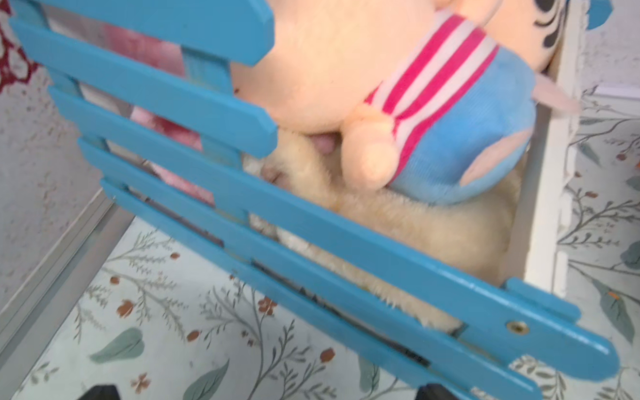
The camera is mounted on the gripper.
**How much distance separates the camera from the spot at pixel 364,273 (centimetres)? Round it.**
15 centimetres.

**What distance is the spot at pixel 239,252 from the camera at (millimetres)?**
193 millimetres.

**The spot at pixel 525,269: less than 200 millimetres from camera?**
Yes.

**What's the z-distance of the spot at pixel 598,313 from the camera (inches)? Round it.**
9 inches.

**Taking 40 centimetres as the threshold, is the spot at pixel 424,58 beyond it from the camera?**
No.

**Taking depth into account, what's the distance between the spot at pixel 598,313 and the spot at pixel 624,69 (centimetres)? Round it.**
33 centimetres.

